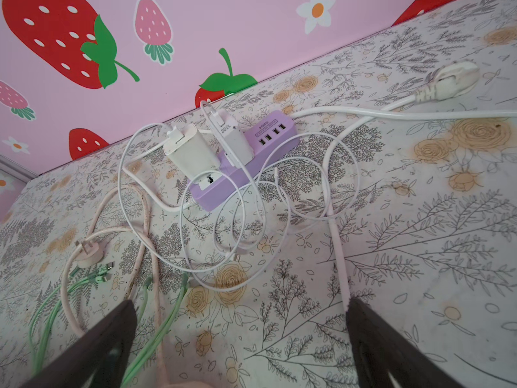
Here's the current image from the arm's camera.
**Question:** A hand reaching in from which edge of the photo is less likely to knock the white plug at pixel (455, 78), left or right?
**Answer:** left

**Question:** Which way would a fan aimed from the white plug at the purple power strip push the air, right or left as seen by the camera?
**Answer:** left

